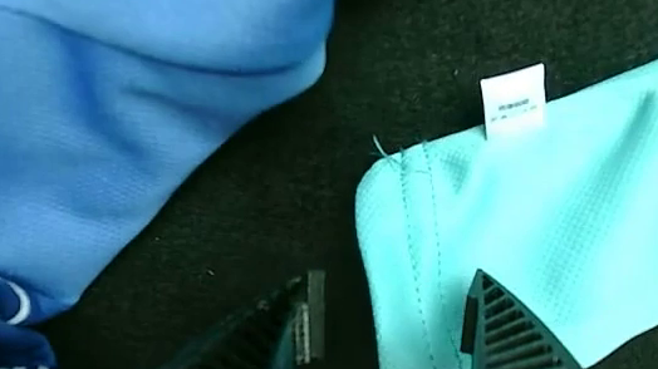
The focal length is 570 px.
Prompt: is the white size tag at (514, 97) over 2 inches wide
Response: No

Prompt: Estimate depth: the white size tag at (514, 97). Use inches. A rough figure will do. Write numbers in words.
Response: Six inches

